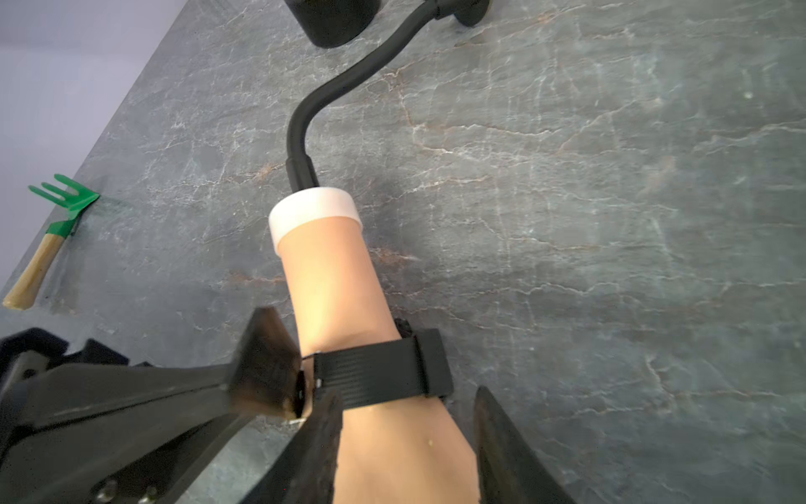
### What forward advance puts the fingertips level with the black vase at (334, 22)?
280 millimeters

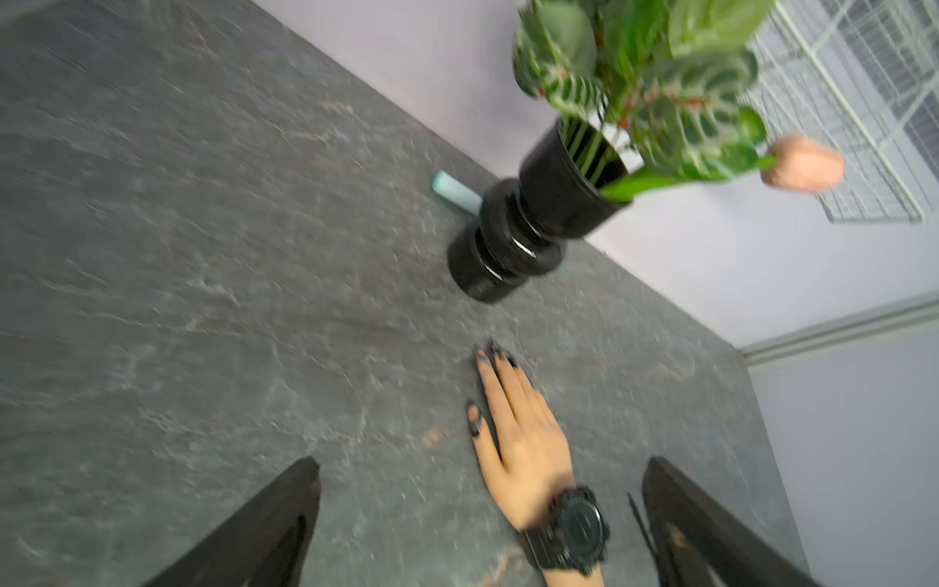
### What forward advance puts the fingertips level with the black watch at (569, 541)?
80 millimeters

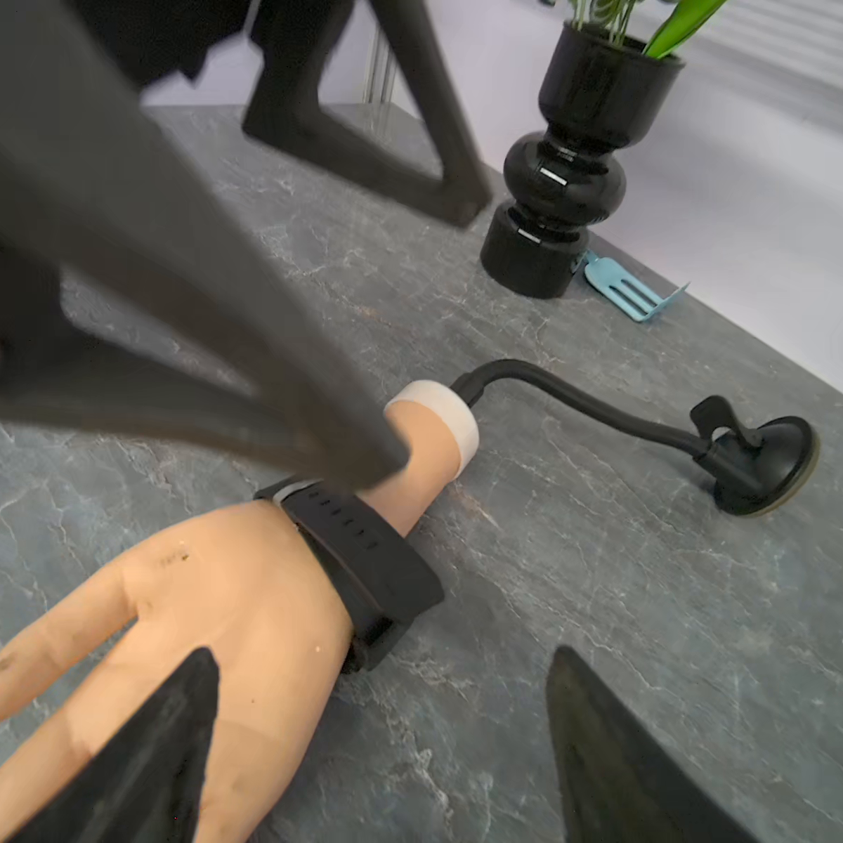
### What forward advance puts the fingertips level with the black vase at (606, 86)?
330 millimeters

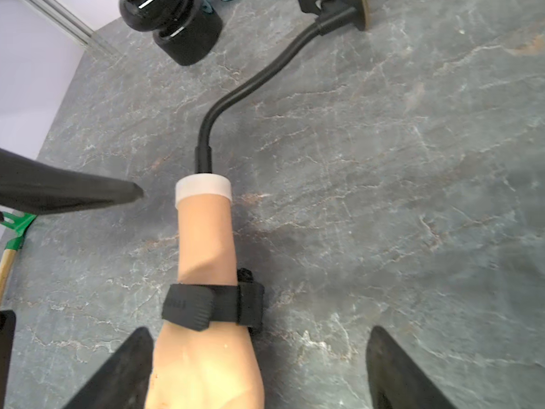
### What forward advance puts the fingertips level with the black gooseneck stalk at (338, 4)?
261 millimeters

